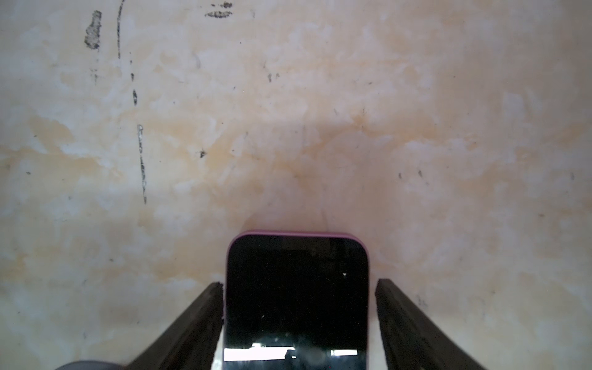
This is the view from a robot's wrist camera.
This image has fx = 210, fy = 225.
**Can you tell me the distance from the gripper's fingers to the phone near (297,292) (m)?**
0.008

